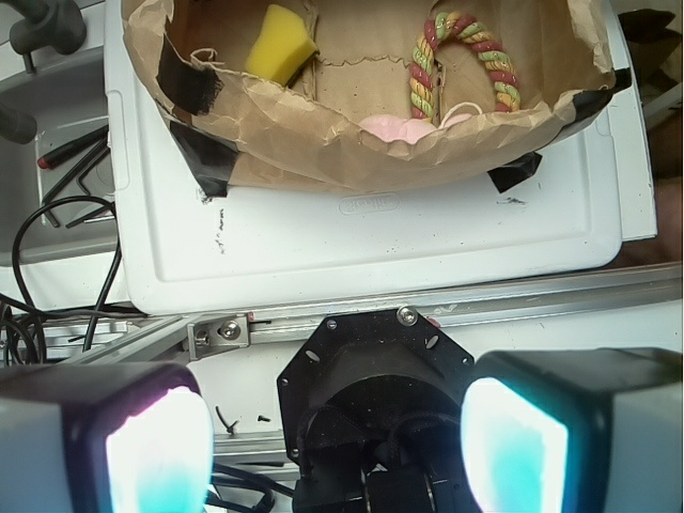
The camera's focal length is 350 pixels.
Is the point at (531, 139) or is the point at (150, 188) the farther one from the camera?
point at (150, 188)
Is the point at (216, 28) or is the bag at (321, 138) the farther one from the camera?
point at (216, 28)
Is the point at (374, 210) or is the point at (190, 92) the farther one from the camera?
point at (374, 210)
